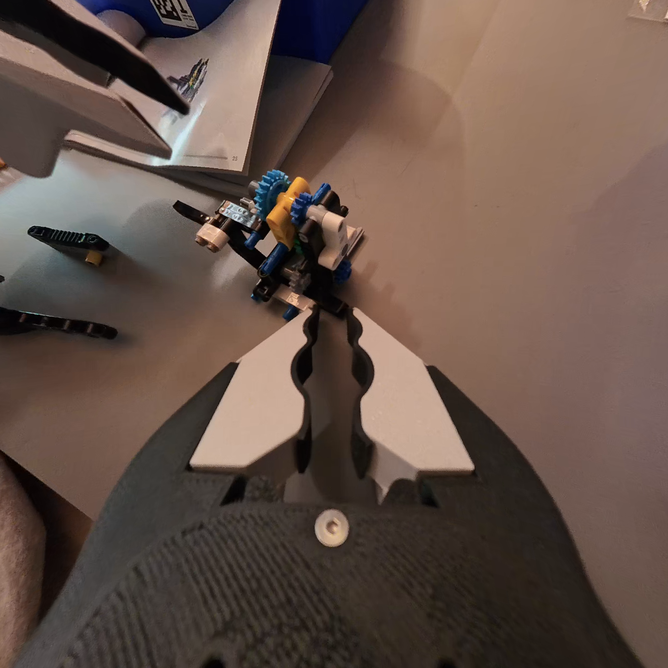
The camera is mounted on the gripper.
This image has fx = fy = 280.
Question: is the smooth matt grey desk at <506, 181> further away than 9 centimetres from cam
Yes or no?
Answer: Yes.

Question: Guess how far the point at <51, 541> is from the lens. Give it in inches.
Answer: Around 6.1 inches.

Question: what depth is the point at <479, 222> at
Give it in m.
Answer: The camera is 0.169 metres from the point at <479, 222>.

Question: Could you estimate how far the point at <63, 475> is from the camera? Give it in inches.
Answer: About 6.0 inches from the camera.

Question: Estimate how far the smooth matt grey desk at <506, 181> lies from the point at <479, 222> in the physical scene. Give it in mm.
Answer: I'd say 35 millimetres.

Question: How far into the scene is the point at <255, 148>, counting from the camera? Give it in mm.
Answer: Depth: 206 millimetres.

